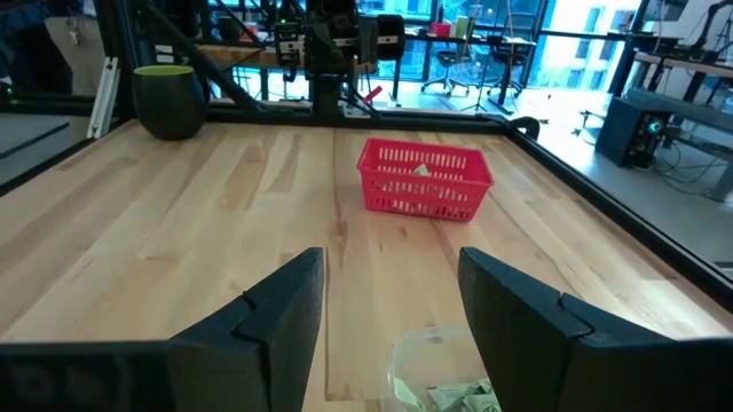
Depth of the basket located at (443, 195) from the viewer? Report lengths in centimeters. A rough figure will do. Approx. 41 cm
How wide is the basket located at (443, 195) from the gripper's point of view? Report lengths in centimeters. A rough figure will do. Approx. 14 cm
